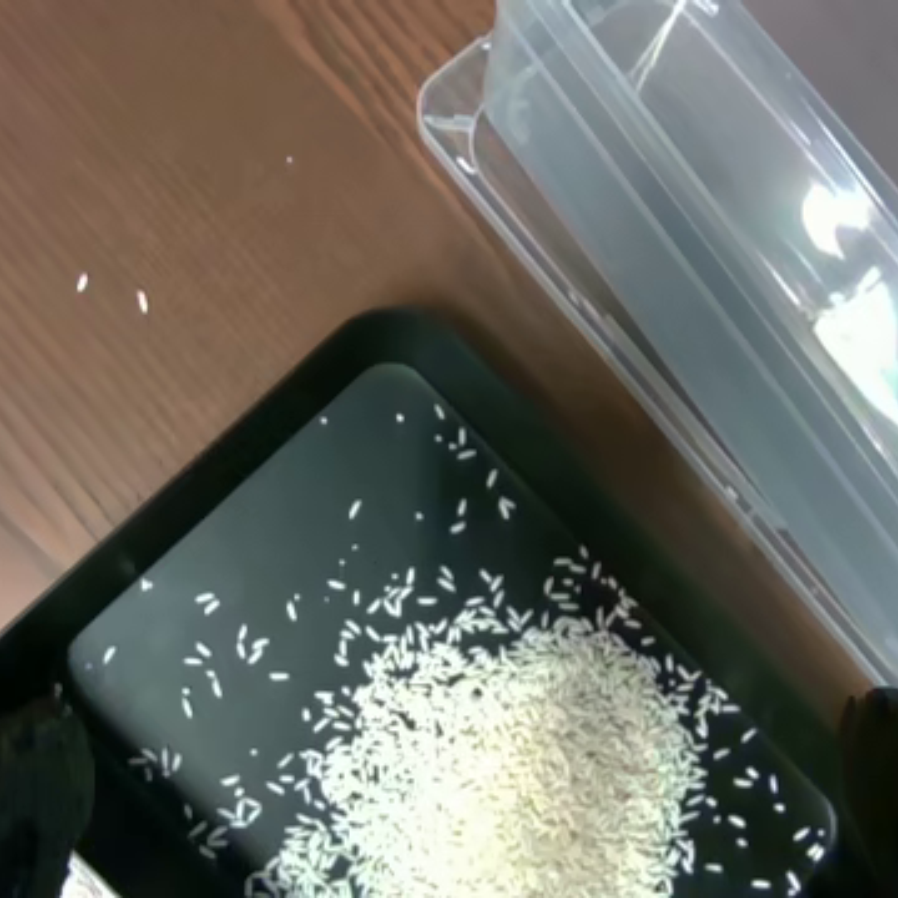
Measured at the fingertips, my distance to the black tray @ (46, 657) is 0.219 metres.
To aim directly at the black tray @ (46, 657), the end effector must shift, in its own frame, down.
